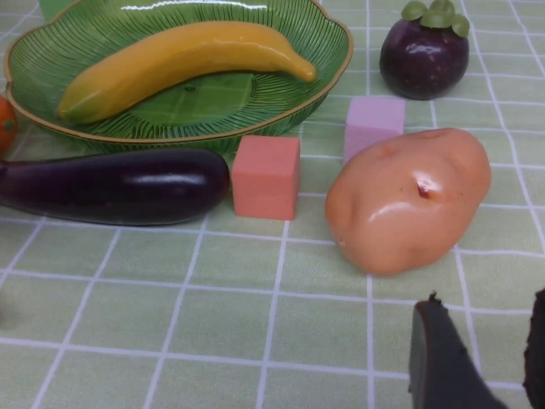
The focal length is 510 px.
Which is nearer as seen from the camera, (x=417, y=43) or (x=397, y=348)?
(x=397, y=348)

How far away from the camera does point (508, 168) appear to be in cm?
32.0

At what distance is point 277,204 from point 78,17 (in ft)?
0.787

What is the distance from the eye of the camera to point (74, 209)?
0.914ft

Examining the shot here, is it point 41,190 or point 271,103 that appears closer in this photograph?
point 41,190

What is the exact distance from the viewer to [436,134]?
252 mm

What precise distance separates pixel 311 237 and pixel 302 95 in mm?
130

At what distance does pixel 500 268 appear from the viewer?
26.3cm

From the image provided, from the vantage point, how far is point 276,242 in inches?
11.12

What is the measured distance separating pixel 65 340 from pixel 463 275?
19.8cm

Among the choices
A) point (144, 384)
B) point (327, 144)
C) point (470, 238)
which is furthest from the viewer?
point (327, 144)

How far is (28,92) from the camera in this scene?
0.342m

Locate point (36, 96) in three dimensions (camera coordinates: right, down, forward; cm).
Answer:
(-15.5, -7.0, 34.5)

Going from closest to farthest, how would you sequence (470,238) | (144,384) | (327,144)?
(144,384)
(470,238)
(327,144)

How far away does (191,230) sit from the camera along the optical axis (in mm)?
292

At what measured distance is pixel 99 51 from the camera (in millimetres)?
410

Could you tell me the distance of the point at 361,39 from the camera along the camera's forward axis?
0.454m

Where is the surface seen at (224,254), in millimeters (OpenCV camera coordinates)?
(-26, 27, 278)

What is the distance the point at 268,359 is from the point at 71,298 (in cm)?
10.6

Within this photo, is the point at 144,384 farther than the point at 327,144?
No

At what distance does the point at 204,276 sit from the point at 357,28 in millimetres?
304

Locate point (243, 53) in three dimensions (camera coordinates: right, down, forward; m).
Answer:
(-0.021, -0.108, 0.374)

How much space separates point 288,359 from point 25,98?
23.7 centimetres
